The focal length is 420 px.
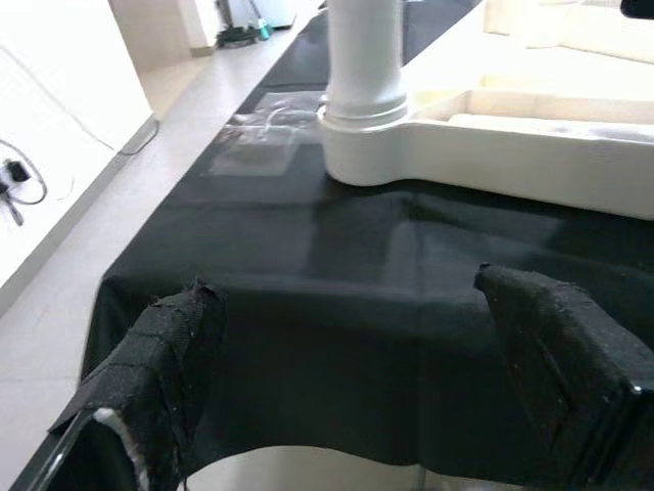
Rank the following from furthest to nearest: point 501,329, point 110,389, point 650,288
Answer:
point 650,288 → point 501,329 → point 110,389

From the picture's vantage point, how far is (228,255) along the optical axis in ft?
0.873

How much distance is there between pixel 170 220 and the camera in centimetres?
29.6

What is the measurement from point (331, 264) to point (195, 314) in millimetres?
171

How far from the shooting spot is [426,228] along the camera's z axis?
10.38 inches

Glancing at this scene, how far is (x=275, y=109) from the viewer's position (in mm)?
453

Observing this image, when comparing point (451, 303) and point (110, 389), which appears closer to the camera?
point (110, 389)

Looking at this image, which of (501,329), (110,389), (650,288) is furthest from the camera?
(650,288)

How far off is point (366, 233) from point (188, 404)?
202 mm

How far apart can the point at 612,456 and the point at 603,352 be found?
0.050 ft

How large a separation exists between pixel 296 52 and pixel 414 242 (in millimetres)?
464

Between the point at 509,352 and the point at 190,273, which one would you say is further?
the point at 190,273

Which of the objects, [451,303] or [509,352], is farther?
[451,303]

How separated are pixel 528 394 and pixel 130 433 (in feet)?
0.224

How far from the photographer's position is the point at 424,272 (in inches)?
9.42

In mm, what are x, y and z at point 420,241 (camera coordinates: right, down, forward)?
(58, -3, 257)

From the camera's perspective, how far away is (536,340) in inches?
3.08

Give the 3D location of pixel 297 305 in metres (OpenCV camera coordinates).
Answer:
(-0.017, 0.035, 0.243)

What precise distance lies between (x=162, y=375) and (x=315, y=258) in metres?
0.190

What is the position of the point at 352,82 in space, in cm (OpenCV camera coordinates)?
(1.6, -10.4, 26.2)

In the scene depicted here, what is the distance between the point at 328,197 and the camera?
302 mm

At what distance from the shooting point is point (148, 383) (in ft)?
0.213

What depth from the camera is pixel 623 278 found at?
21.1 cm
